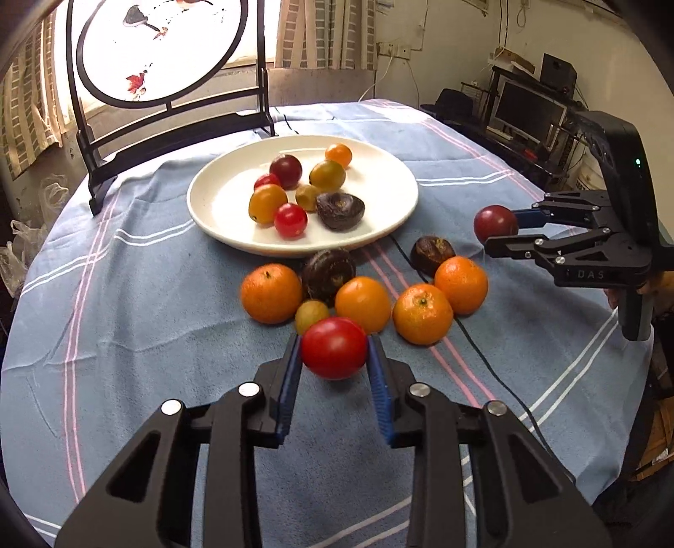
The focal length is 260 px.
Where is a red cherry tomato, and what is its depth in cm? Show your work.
Location: (291, 219)
Edges: (290, 203), (290, 237)
Apparent size = 237 - 203 = 34 px
True size: about 3.0 cm
Depth = focal length * true size / apparent size = 260 * 3.0 / 34 = 22.9 cm
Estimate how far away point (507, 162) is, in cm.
81.0
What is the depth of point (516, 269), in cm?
22.7
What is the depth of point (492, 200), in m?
0.324
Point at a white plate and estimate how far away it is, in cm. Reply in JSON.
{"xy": [218, 194], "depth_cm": 27.4}
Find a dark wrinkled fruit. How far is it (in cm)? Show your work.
Location: (340, 210)
Edges: (317, 211), (364, 211)
Apparent size = 364 - 317 = 47 px
True size: about 4.3 cm
Depth = focal length * true size / apparent size = 260 * 4.3 / 47 = 23.8 cm
